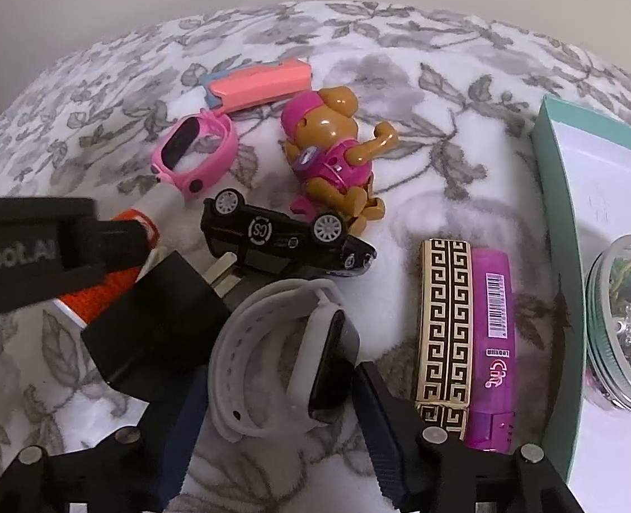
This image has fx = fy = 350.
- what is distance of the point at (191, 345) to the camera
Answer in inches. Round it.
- Around 5in.
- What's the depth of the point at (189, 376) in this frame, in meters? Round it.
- Depth: 0.10m.
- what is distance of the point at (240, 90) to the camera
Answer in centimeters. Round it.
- I'd estimate 19cm.
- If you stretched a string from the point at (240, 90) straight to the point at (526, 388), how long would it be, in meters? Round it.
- It's about 0.21m.
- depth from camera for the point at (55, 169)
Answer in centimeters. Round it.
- The depth is 24cm.
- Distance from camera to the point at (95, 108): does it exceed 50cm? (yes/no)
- no
